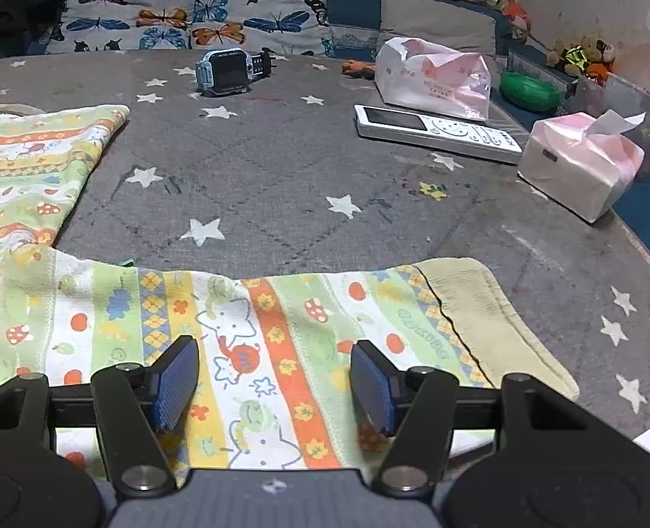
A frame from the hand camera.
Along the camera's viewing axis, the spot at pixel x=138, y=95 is 36.6 centimeters out.
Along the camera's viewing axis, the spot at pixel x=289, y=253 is 23.0 centimeters out.
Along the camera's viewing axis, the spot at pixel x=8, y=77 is 38.2 centimeters out.
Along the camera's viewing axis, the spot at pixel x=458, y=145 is 36.6 centimeters out.
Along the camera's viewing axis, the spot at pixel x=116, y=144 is 29.1 centimeters out.
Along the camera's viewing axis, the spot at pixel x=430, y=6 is 174.2 centimeters out.
